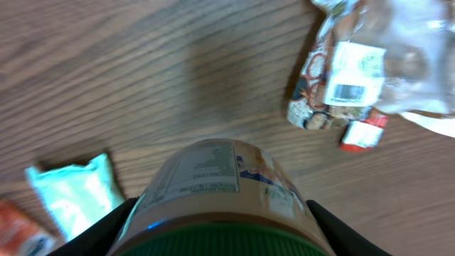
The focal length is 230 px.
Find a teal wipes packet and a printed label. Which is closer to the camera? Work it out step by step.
Teal wipes packet: at (76, 189), depth ~ 22.0 cm
Printed label: at (356, 79), depth ~ 17.9 cm
Compare the depths: 17.9 < 22.0
Closer: printed label
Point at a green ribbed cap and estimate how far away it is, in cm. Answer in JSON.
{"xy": [220, 239], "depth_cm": 5.5}
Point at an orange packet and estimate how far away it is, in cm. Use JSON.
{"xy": [25, 240], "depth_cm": 24.6}
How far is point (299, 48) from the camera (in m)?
0.206
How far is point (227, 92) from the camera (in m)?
0.218
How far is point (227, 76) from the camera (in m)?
0.213
